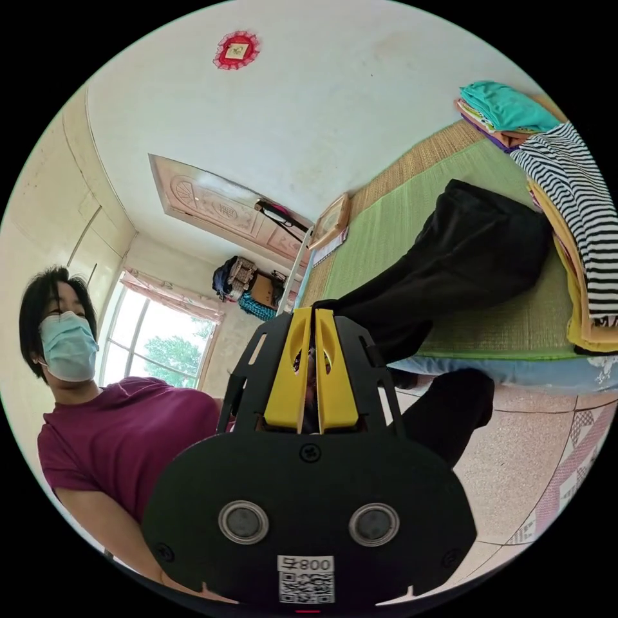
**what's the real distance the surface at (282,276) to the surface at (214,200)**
Approx. 131 centimetres

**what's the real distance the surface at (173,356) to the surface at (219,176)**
Approx. 284 centimetres

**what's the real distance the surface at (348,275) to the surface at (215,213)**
Approx. 166 centimetres

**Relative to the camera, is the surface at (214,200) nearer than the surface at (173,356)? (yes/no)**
Yes

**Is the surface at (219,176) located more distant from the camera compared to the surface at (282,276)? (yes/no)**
No

